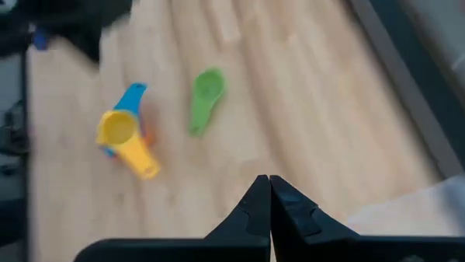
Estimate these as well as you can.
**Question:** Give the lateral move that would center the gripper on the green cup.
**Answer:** 0.09 metres left

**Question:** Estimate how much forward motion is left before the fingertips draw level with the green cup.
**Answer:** approx. 0.41 metres

